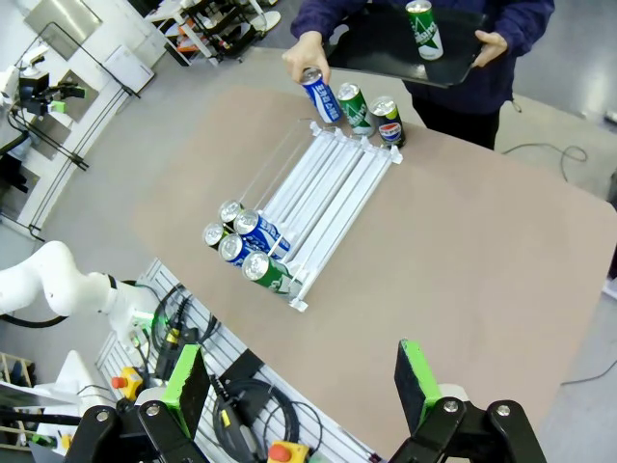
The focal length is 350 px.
depth at the surface at <157, 290> - 105.8 centimeters.
the surface at <157, 290> → the surface at <43, 349> length - 280.7 centimeters.
measured depth of the surface at <296, 235> - 73.2 centimeters.
depth reading for the surface at <490, 362> - 49.2 centimeters.
how much farther the surface at <527, 162> is than the surface at <283, 98> - 51.0 centimeters.
the surface at <451, 327> depth - 54.1 centimeters.
the surface at <43, 349> camera depth - 263.4 centimeters.
point-to-point distance the surface at <283, 98>–the surface at <527, 162> - 124.8 centimeters.
